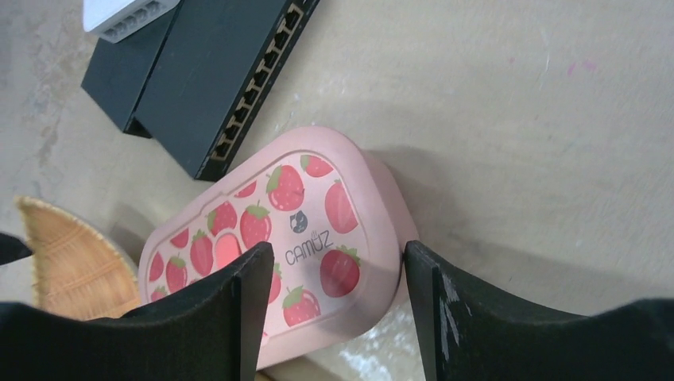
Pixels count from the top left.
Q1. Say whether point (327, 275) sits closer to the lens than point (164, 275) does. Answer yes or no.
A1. yes

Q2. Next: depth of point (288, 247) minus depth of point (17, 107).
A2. -0.306 m

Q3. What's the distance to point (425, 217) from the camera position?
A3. 0.189 m

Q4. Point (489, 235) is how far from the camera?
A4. 0.173 m

